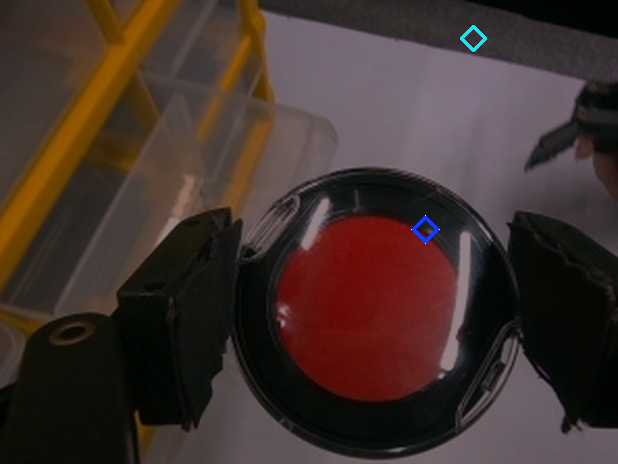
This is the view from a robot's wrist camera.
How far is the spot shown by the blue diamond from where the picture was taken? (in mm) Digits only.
89
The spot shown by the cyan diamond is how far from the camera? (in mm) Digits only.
1274
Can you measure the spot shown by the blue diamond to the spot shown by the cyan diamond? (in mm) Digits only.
1386
